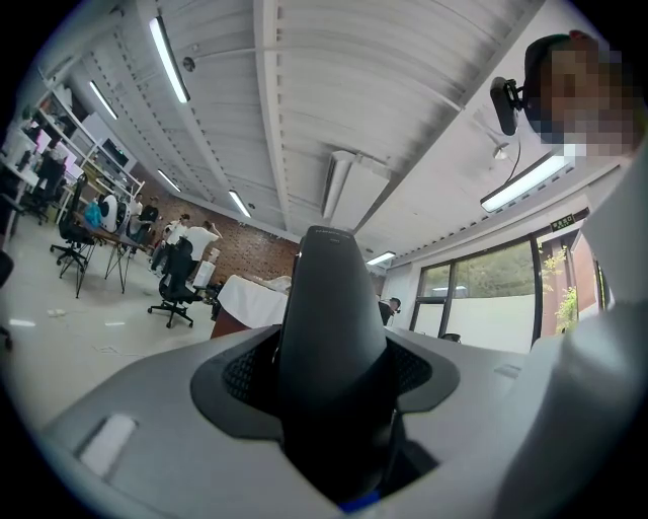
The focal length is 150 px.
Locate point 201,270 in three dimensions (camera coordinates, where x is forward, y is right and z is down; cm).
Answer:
(341.2, -333.2, 40.5)

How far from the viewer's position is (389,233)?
317.3 cm

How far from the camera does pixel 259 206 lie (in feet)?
12.401

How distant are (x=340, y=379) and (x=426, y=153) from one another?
6.294ft

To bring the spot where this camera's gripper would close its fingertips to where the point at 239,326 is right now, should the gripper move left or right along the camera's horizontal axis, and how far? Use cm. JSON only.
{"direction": "left", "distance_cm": 49.1}

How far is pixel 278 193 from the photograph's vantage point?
277.7 cm

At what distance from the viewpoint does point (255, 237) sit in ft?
14.074

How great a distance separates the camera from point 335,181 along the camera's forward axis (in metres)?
1.908

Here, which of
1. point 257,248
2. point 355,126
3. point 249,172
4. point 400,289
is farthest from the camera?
point 257,248

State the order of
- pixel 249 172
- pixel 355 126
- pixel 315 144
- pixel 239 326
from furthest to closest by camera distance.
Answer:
pixel 249 172
pixel 315 144
pixel 355 126
pixel 239 326

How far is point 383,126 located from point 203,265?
478.7cm

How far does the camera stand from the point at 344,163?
5.284 feet

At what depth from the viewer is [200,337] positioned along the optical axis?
5.087ft

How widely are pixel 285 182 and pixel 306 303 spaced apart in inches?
118.92

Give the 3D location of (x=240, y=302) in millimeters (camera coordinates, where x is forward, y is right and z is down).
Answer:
(727, -457, 252)

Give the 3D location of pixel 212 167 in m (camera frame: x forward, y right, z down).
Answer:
(2.511, -2.412, -1.834)

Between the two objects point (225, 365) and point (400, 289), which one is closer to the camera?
point (225, 365)

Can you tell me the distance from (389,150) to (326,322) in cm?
204.1

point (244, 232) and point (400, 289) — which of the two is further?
point (244, 232)

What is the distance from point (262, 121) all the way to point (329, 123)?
0.938 m

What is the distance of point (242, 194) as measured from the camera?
11.722ft

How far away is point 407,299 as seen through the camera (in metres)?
3.304

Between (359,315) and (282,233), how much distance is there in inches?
181.17

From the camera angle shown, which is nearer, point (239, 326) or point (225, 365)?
point (225, 365)

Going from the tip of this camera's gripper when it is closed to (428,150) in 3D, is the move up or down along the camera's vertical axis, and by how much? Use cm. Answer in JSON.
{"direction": "up", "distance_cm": 111.5}

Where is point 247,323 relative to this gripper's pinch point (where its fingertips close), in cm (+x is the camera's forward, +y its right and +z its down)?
(61.6, -43.3, 31.6)

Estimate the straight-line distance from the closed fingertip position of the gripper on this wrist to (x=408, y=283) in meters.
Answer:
3.938
